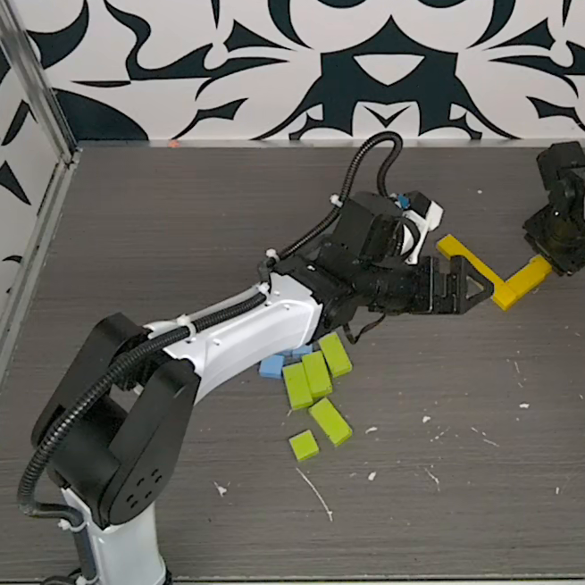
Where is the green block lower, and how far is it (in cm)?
(324, 413), 90.2 cm
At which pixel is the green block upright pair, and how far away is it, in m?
(305, 381), 0.932 m
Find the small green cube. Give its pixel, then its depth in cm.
(305, 446), 87.7 cm
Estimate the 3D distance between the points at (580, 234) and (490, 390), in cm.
25.1
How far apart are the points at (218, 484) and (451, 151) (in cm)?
68.9
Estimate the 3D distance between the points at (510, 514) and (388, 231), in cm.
40.5
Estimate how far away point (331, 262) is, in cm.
71.4
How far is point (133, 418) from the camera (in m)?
0.477
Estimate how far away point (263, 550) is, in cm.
81.4
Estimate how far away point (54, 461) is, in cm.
49.4
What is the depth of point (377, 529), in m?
0.830
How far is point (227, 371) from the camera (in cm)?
54.9
